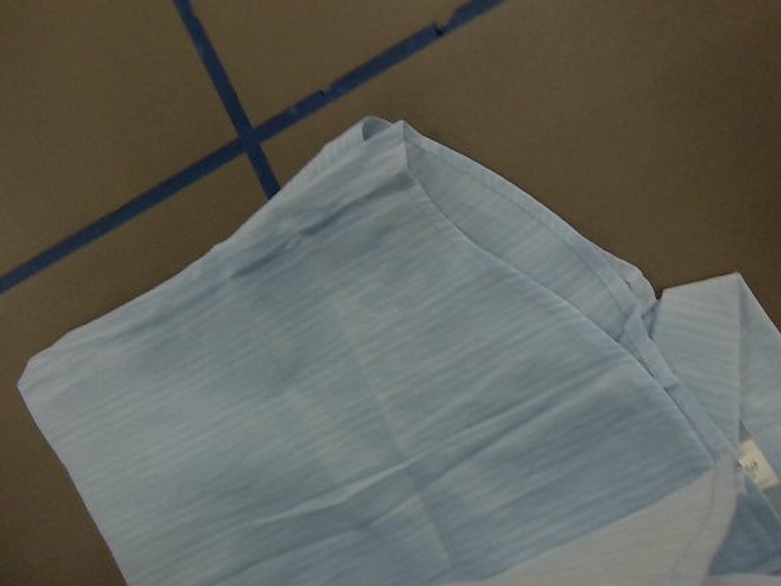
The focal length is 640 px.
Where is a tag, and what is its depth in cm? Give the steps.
Pixel: (752, 460)
Edge pixels: (740, 443), (770, 487)
Apparent size = sqrt((770 - 740)**2 + (487 - 443)**2) = 53 px
Physical size ~ 2.6 cm
Depth = focal length * physical size / apparent size = 640 * 2.6 / 53 = 31.4 cm
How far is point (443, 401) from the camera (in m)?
0.355
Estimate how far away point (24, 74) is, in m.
0.400
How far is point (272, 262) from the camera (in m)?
0.370
